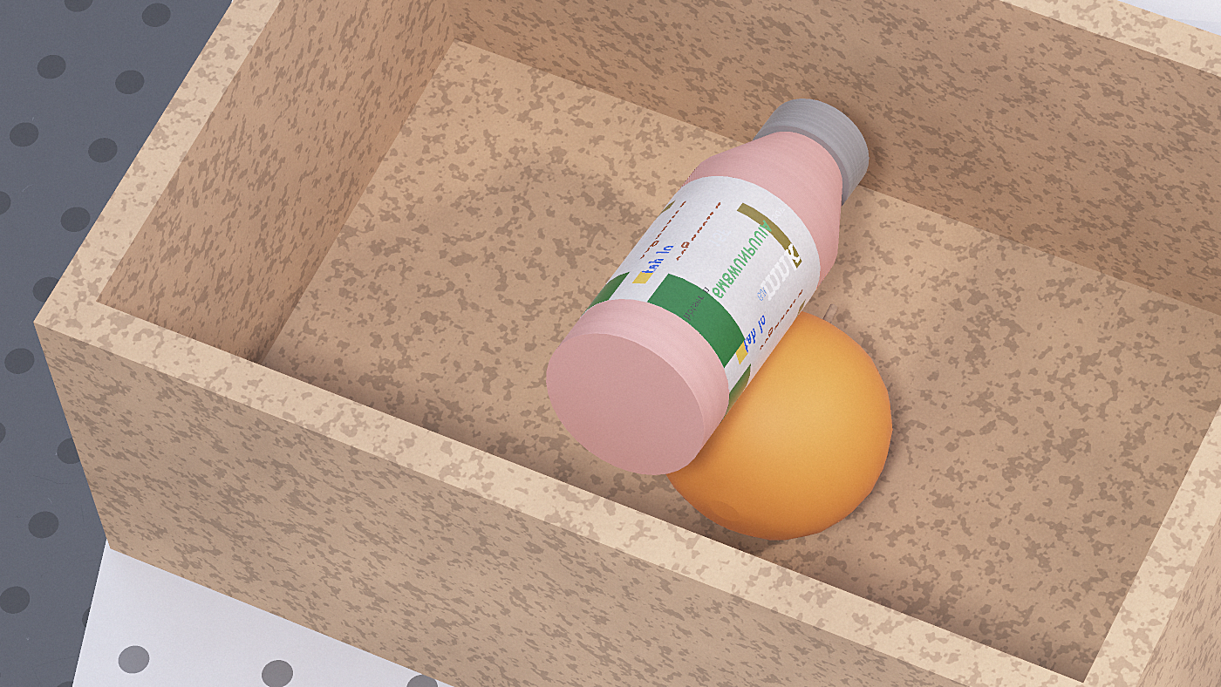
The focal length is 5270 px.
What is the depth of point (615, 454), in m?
1.359
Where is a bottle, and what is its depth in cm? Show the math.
Location: (708, 292)
Edges: (646, 231), (784, 332)
Span in pixels = sqrt((784 - 646)^2 + (332 - 231)^2) = 171 px
Actual span ≈ 4.5 cm
Distance from the camera = focal length * actual span / span in pixels = 5270 * 4.5 / 171 = 138.7 cm
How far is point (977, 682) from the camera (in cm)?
127.9
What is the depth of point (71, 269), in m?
1.364
